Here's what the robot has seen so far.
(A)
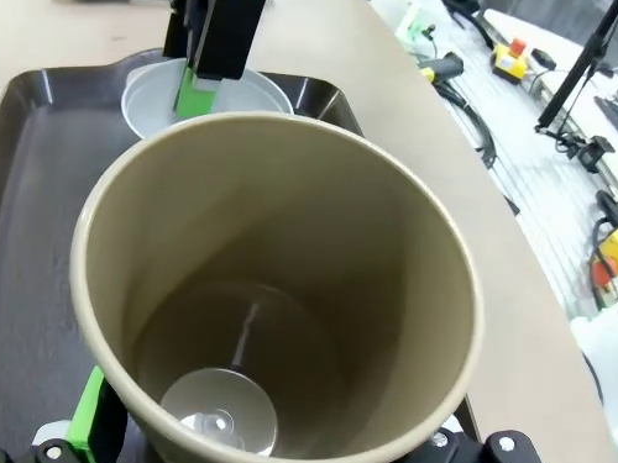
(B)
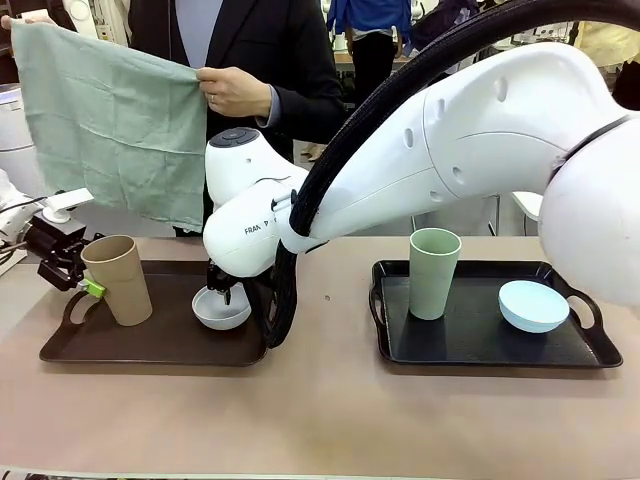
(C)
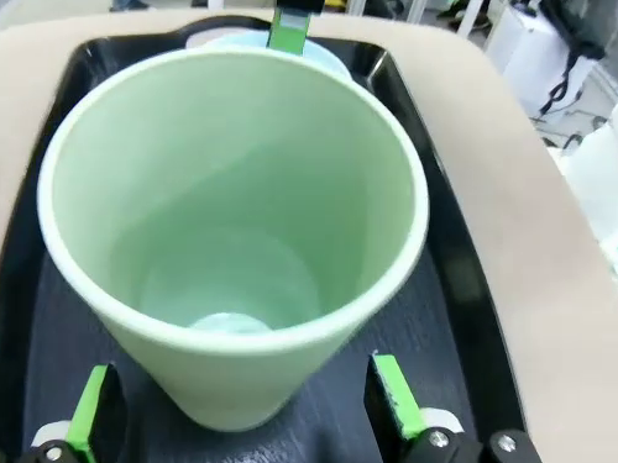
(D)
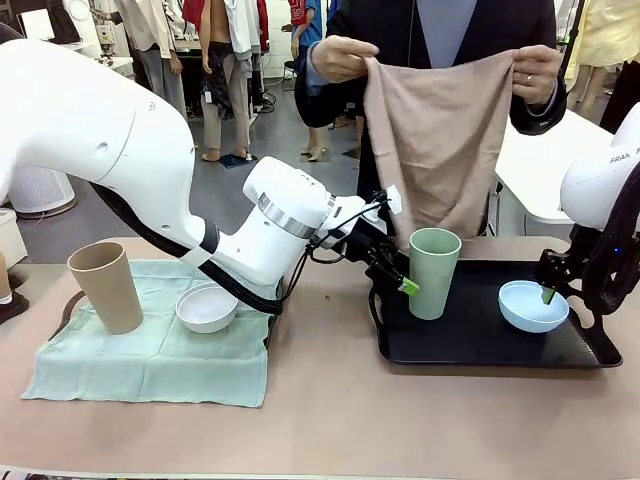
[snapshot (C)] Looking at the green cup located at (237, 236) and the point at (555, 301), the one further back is the point at (555, 301).
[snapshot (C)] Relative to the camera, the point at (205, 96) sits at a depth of 12.7 cm.
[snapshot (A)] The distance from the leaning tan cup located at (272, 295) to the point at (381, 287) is 5.3 cm.
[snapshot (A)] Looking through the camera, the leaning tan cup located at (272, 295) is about 16.6 cm away.
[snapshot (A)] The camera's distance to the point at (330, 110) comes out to 38.6 cm.
